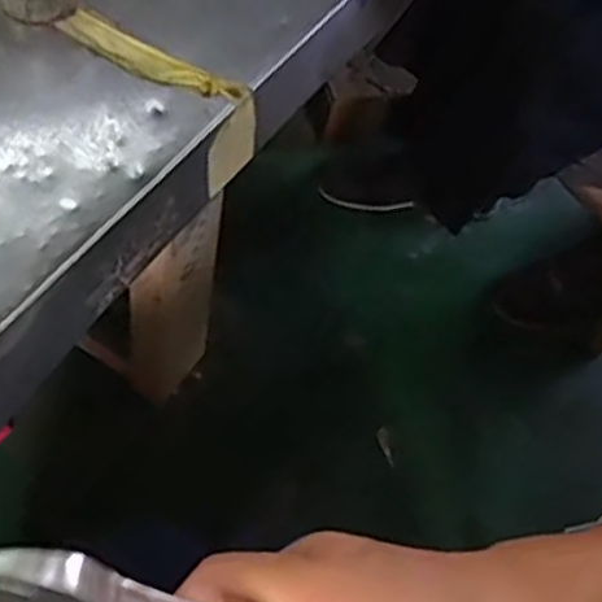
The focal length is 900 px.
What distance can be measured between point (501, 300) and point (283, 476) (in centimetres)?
39.6

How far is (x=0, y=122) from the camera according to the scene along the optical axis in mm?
451

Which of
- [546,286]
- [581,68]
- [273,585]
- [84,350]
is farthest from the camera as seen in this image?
[546,286]

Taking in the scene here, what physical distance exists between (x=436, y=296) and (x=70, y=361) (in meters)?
0.53

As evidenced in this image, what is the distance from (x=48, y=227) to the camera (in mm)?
420

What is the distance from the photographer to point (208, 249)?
0.93m

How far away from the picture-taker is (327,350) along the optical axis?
1.21 m

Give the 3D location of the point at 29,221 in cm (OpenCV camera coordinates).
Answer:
(-12.8, -3.7, 42.1)

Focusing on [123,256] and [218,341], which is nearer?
[123,256]

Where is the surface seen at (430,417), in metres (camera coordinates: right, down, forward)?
(0.170, 0.155, 1.195)

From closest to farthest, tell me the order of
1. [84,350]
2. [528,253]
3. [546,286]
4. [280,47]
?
[280,47]
[84,350]
[546,286]
[528,253]

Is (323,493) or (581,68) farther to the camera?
(323,493)

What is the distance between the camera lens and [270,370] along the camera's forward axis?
1170mm

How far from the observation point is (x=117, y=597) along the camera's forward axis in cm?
26.7

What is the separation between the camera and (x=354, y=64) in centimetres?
134.6

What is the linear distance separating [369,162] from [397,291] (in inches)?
9.30

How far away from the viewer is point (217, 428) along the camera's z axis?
1141 millimetres

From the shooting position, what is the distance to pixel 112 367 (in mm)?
1094

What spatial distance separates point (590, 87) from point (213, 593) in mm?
716

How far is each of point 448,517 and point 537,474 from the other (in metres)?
0.14

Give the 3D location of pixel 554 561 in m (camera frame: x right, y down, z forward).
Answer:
(0.096, 0.099, 0.341)

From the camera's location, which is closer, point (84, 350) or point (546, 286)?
point (84, 350)

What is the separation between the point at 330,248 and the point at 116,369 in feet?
1.21
